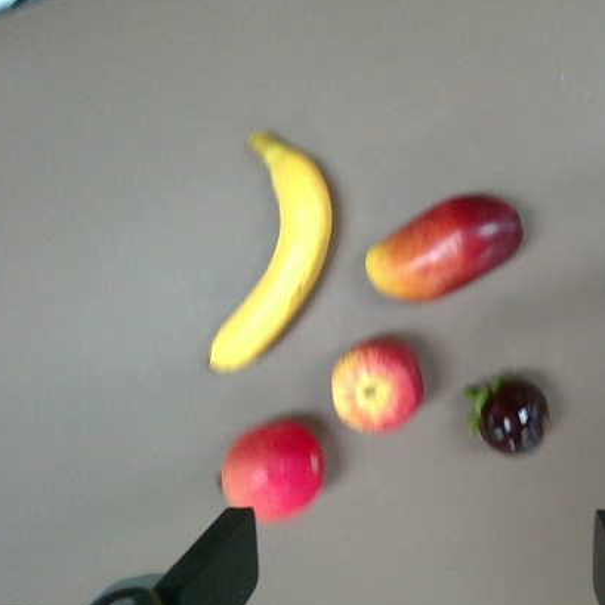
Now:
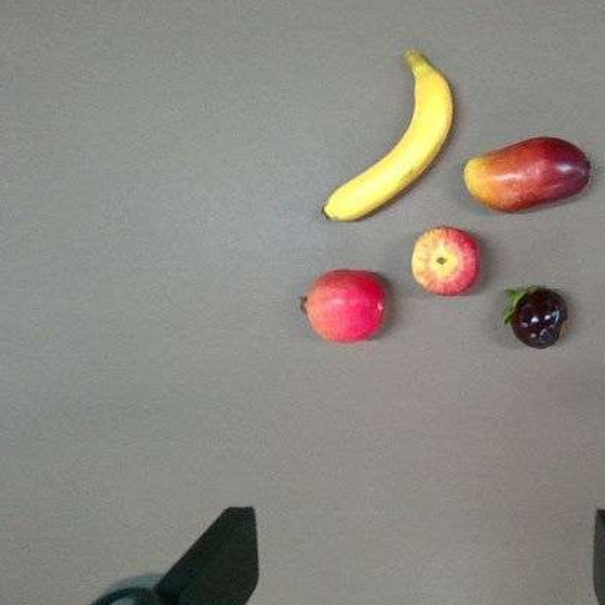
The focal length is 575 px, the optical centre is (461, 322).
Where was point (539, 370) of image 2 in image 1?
[532, 469]
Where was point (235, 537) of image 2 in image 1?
on the gripper
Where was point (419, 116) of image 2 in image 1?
[287, 216]
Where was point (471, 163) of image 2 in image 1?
[371, 255]
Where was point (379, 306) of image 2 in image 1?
[313, 462]
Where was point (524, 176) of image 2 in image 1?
[440, 257]
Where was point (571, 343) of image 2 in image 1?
[562, 429]
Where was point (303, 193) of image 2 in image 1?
[179, 345]
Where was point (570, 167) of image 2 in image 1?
[495, 227]
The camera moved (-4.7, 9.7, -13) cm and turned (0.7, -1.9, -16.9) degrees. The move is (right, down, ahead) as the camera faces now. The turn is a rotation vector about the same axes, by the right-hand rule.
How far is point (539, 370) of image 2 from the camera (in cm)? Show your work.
In image 1: (532, 469)
Lens distortion: small
Without the rotation = (532, 469) rotated by (-0.7, 1.9, 16.9) degrees = (504, 494)
Parallax in y = 494 - 370 = 124 px
Pixels from centre = 494 - 322 = 172 px
Depth = (focal length × move down - pixels from centre × move ahead) / parallax = (575 × 9.7 - 172 × (-13)) / 124 = (5577.5 - (-2236)) / 124 = 7813.5 / 124 = 63.0 cm
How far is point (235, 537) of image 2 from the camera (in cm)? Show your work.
In image 1: it moves with the camera, so can't triangulate
Depth ≈ 13.5 cm
